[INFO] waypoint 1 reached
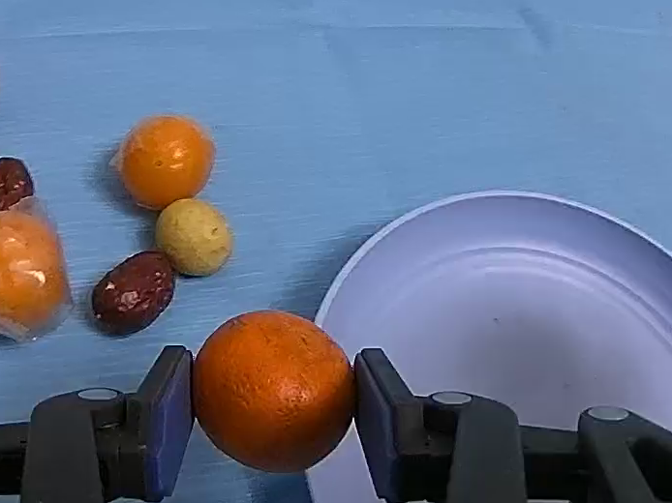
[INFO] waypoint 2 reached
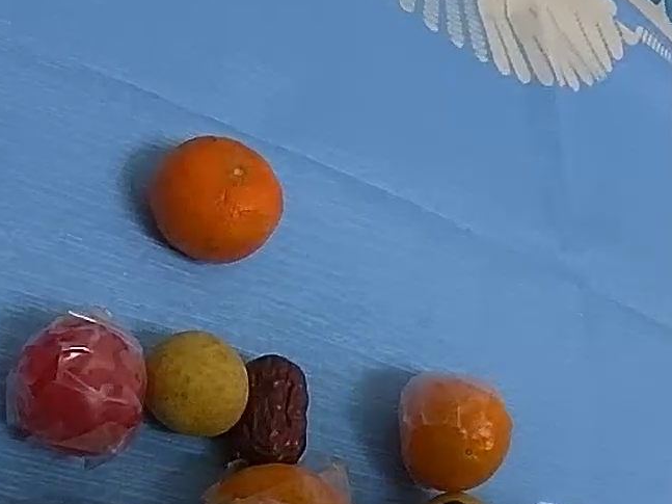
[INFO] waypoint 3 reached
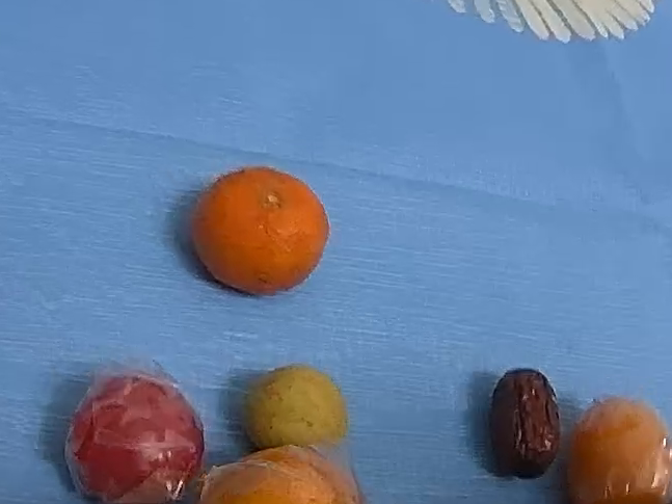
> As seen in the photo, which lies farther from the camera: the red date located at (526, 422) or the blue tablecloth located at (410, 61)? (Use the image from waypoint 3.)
blue tablecloth
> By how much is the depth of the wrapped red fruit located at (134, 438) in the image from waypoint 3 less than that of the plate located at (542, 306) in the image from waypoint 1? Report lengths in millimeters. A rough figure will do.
102
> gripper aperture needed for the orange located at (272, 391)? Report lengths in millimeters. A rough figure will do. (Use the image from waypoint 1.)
34
